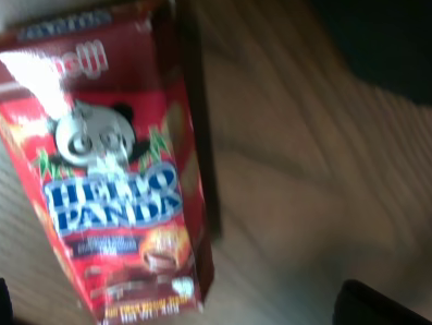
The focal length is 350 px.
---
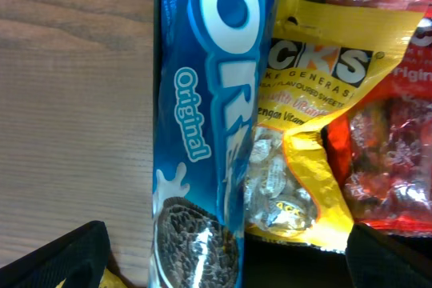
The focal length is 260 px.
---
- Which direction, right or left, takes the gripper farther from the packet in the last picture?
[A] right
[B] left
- [B]
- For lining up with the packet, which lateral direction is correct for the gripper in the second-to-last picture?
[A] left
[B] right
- [A]
